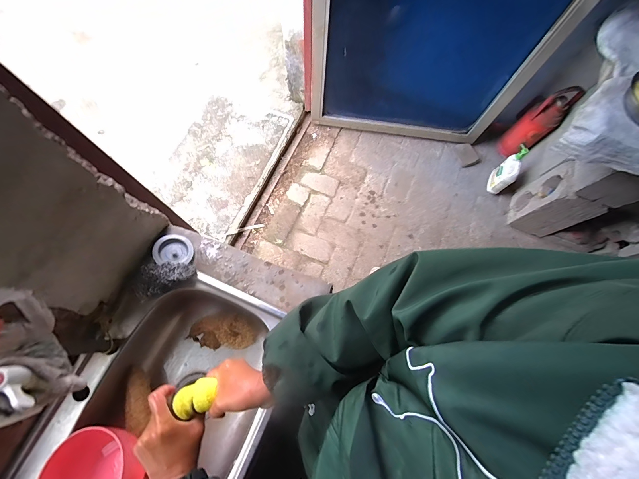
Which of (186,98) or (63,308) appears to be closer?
(63,308)

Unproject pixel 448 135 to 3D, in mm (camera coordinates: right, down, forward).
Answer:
(715, -581, 1601)

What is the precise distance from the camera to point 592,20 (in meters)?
1.099

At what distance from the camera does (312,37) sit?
1207 millimetres

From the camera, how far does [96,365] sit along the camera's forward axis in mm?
599

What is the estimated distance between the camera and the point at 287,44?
133.5cm

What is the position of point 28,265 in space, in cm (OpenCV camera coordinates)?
(-43.2, 3.9, 42.8)

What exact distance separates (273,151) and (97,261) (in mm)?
1133

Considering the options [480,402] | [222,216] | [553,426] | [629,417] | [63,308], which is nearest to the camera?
[629,417]

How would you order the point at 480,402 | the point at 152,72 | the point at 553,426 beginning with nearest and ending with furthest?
the point at 553,426, the point at 480,402, the point at 152,72

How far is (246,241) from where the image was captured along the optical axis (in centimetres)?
144.7

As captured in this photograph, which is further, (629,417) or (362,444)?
(362,444)

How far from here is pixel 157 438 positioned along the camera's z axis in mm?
371

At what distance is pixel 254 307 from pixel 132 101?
5.701ft

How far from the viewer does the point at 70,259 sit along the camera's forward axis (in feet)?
1.605

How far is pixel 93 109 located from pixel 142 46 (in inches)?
21.17

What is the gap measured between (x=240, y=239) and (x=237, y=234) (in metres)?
0.033

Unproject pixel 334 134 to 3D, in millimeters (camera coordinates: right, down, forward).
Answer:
(86, -605, 1655)

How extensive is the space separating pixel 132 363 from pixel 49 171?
475mm

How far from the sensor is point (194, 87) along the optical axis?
173.2 centimetres

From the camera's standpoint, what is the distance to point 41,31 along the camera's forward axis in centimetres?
185.6

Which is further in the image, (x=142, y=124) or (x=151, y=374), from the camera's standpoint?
(x=142, y=124)

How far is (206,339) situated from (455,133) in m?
1.584
